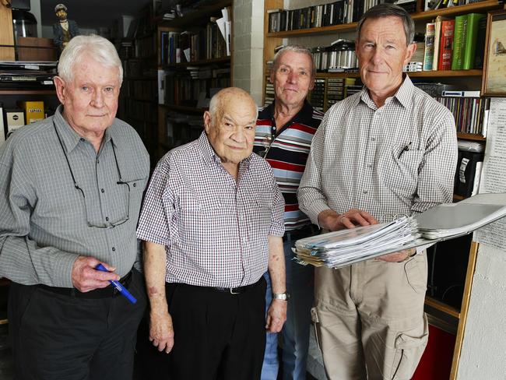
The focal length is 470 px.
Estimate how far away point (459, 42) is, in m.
2.086
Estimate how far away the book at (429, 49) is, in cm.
223.2
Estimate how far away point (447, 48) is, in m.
2.154
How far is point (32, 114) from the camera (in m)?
2.852
